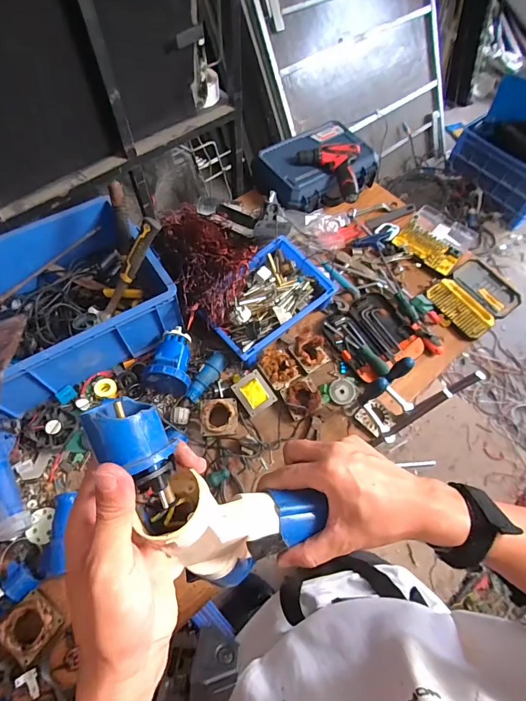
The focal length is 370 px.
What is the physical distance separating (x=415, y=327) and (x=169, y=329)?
2.101ft

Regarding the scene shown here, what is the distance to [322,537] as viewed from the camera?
297 millimetres

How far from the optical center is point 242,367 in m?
0.926

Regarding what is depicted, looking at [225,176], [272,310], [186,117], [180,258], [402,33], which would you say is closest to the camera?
[180,258]

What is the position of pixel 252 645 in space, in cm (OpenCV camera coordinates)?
(-1.4, 37.8, 47.4)

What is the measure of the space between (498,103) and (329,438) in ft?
7.469

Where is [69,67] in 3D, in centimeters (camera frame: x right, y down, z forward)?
(-41.9, -61.2, 80.0)

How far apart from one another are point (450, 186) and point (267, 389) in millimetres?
2103

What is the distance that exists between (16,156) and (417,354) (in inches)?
41.61

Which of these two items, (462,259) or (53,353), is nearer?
(53,353)

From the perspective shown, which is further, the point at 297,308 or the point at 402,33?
the point at 402,33

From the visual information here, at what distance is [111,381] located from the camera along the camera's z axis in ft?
2.820

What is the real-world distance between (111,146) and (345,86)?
1622mm

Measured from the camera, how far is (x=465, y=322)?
40.52 inches

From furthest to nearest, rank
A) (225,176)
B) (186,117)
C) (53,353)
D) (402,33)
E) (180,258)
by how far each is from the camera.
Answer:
(402,33) > (225,176) > (186,117) > (180,258) > (53,353)

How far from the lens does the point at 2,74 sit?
29.08 inches

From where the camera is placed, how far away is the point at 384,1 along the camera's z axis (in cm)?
199.3

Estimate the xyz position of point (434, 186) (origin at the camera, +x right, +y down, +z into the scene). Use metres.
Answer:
(1.066, -1.019, 2.298)

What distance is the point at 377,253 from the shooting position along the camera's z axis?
3.618 feet

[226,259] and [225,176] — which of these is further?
[225,176]

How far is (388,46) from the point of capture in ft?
6.912

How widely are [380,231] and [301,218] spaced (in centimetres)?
25.3

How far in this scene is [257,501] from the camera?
0.305m
